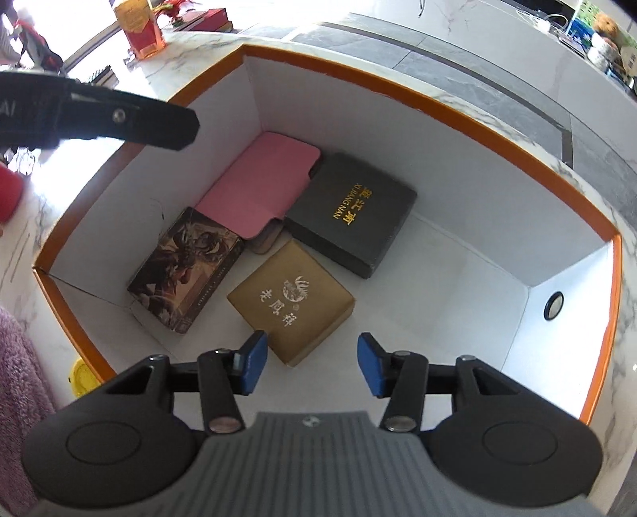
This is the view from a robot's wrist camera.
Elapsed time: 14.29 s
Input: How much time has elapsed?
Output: The elapsed time is 14.29 s.
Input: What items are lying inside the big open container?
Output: Black box, gold-brown box, pink flat item, dark illustrated box
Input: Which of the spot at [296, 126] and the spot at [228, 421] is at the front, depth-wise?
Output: the spot at [228, 421]
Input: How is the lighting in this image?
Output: Bright, with glare at upper left
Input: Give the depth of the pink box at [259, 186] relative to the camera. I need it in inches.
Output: ~9.0 in
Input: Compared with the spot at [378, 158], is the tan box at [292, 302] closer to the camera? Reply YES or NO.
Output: YES
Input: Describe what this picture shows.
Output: A black gripper with blue-tipped fingers is positioned over a white, orange-edged container holding several small boxes and a pink item.
